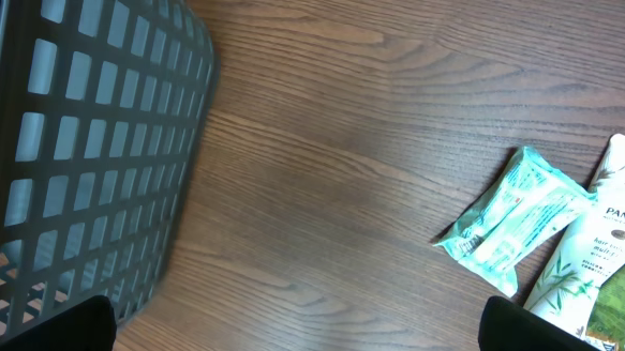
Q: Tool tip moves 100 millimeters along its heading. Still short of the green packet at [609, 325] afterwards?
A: yes
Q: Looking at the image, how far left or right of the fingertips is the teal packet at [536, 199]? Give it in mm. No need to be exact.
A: My estimate is 217 millimeters to the right.
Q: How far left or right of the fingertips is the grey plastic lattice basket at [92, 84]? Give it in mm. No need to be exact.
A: Around 116 millimeters to the left.
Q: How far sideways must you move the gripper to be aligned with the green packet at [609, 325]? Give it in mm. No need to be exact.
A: 281 millimeters to the right, more or less.
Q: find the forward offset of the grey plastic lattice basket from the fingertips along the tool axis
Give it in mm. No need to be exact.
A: It's 140 millimeters.
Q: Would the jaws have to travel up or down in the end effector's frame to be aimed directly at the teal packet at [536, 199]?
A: The gripper should go down.
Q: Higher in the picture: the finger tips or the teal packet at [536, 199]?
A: The teal packet at [536, 199] is higher in the picture.
